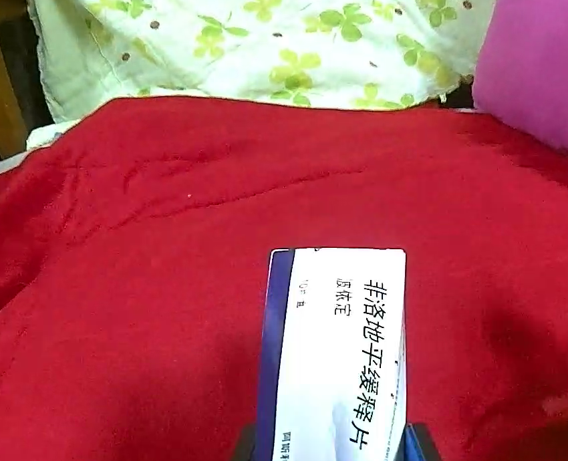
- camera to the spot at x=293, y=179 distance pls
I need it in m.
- ~0.457 metres
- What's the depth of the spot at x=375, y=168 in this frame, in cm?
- ~45.6 centimetres
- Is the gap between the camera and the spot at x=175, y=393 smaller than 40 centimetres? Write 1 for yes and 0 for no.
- 1
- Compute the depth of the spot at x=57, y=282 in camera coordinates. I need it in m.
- ~0.381 metres
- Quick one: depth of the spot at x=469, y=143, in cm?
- ~51.0 centimetres
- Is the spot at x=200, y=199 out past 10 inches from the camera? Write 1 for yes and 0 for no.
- 1
